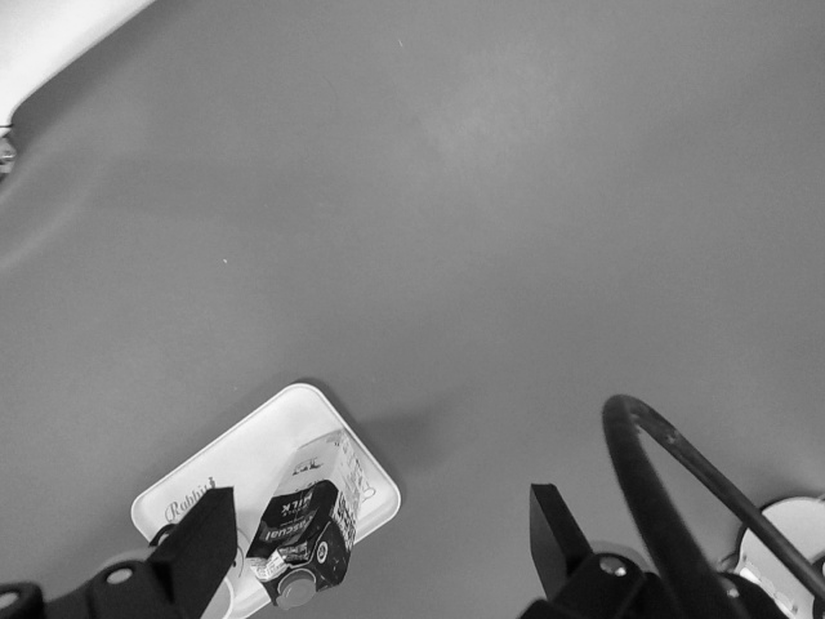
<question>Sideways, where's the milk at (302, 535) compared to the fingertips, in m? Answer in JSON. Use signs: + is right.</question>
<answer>{"right_m": -0.082}</answer>
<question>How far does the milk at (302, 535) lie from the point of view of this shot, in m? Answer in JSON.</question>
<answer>{"result_m": 0.416}</answer>
